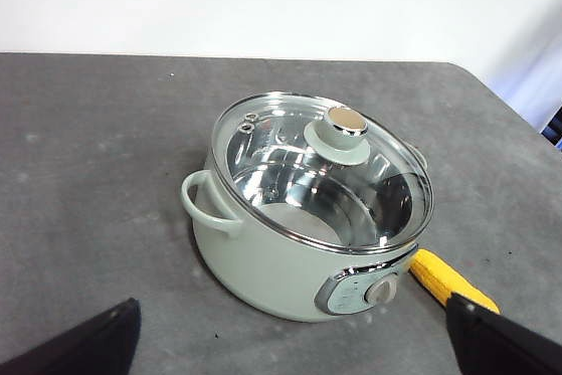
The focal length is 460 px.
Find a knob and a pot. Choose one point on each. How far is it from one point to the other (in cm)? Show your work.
Knob: pixel (381, 293), depth ≈ 44.0 cm
Pot: pixel (310, 210), depth ≈ 59.8 cm
Gap across the image ≈ 10.4 cm
Depth gap = 59.8 − 44.0 = 15.8 cm
Distance = √(gap across the image² + depth gap²) = √(10.4² + 15.8²) = 18.9 cm
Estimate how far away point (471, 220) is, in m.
0.708
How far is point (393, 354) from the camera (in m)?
0.501
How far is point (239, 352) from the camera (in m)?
0.452
